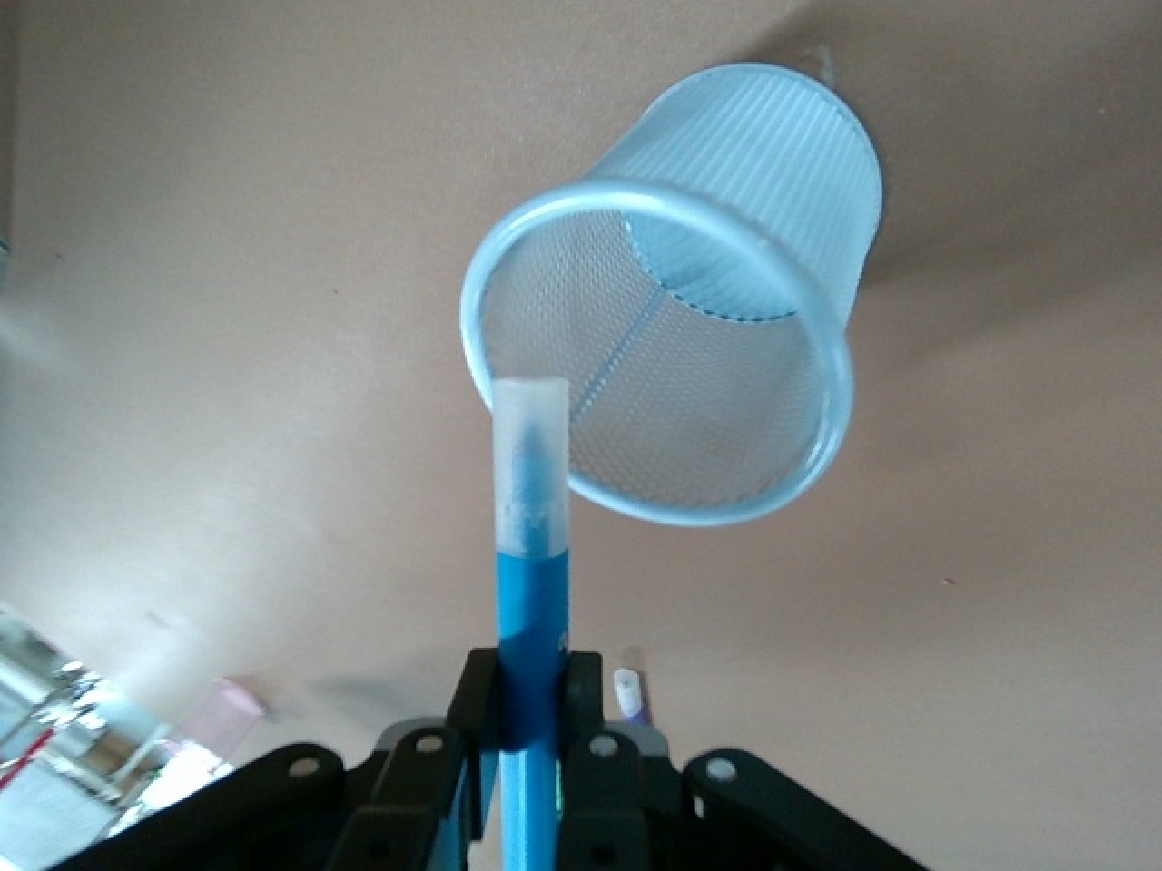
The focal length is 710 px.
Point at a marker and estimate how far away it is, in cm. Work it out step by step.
Position in the image: (532, 601)
Edge pixels: (498, 625), (569, 624)
Apparent size = sqrt((569 - 498)^2 + (625 - 624)^2) = 71 px
Physical size: about 1.4 cm
Depth = focal length * physical size / apparent size = 710 * 1.4 / 71 = 14.0 cm
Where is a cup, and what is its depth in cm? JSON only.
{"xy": [727, 311], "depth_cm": 24.1}
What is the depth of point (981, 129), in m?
0.180
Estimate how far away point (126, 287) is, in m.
0.401
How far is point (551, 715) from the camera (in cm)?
14.3
